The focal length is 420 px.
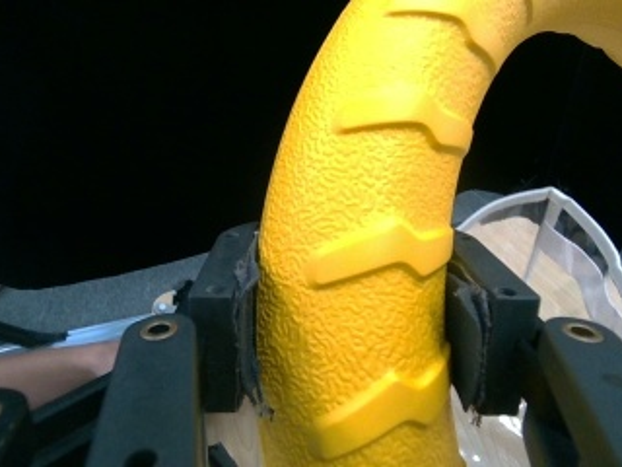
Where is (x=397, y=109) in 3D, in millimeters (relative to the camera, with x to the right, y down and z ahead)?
(16, -22, 76)

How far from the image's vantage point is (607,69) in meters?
1.153

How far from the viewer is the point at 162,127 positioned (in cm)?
116.1

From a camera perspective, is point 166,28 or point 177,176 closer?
point 166,28

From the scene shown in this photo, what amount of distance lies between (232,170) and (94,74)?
431mm

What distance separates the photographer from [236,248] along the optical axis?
0.301 ft

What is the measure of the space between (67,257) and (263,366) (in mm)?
1525

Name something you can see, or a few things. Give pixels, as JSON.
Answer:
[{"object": "yellow ring", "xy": [364, 242]}]

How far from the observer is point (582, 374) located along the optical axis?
2.34 inches

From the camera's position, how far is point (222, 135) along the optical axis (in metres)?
1.197

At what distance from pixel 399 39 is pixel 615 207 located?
1.542 meters

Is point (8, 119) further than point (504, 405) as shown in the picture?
Yes

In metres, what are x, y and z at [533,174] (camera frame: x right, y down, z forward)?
(0.777, -0.207, 1.475)

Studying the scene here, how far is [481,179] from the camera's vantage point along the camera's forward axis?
1.705 m

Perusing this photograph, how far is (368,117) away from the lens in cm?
7.7

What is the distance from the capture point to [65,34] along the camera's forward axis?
0.991 m

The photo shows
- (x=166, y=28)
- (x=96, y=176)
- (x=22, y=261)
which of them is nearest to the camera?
(x=166, y=28)
